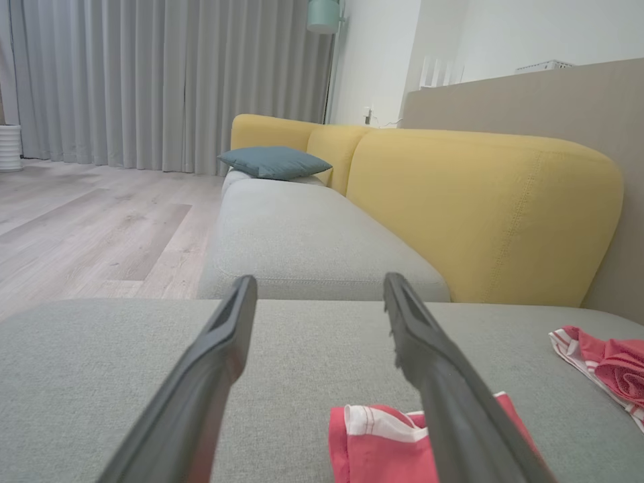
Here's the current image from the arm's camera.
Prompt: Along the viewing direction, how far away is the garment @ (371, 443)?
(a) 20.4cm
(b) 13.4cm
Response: a

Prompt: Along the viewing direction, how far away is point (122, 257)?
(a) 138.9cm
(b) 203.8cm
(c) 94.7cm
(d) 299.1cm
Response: a

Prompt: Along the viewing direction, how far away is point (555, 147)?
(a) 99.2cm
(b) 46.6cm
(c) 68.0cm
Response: c

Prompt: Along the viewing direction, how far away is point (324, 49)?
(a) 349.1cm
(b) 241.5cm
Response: a

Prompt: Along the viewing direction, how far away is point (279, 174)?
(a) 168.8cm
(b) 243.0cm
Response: a

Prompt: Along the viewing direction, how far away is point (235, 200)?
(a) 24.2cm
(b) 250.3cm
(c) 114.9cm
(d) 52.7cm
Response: c

